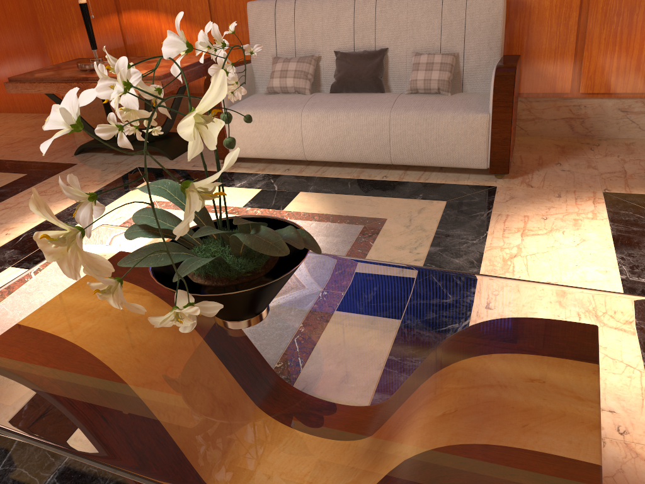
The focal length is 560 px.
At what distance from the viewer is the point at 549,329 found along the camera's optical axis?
3.58ft

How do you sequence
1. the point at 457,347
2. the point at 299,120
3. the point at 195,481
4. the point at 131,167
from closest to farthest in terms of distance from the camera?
the point at 195,481 → the point at 457,347 → the point at 299,120 → the point at 131,167

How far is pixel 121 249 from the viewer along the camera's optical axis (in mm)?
1561

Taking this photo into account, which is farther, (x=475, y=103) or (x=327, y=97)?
(x=327, y=97)

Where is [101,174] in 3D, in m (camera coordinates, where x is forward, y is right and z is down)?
(3.64, -1.44, -0.29)

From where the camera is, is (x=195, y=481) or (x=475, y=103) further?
(x=475, y=103)

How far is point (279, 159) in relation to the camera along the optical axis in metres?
3.61

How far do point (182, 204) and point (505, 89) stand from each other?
82.9 inches

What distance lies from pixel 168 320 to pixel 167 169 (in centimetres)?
299

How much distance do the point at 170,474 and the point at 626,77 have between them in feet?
11.0

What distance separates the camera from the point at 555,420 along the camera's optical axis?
891 mm

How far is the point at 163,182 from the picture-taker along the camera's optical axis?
120 centimetres

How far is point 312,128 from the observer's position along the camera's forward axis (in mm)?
3238

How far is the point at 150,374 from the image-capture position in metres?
1.07

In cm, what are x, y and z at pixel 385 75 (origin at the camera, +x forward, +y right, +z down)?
(337, 38, -87)

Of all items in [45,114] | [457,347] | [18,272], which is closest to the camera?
[457,347]

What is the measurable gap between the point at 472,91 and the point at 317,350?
2.51 meters

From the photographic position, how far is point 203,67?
3681mm

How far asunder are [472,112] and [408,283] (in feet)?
6.14

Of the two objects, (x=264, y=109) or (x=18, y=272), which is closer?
(x=18, y=272)

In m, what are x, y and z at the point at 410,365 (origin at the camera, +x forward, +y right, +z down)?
(1.03, 0.16, 0.27)

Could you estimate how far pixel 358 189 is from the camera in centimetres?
306

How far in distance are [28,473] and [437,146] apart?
2.34 m
